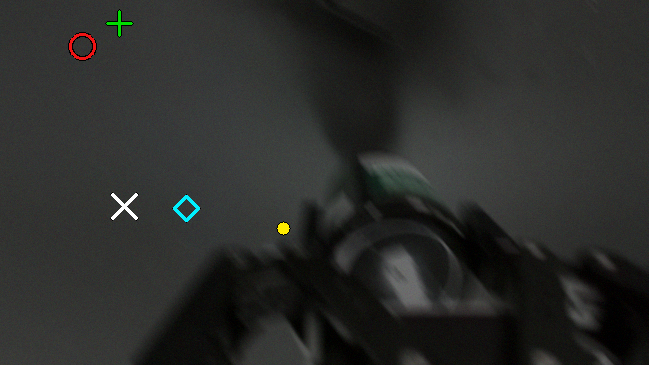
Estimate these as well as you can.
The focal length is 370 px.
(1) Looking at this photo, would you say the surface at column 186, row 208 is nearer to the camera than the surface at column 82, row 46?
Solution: nope
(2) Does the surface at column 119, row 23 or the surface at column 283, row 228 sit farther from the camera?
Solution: surface at column 283, row 228
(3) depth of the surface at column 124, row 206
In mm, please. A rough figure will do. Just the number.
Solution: 347
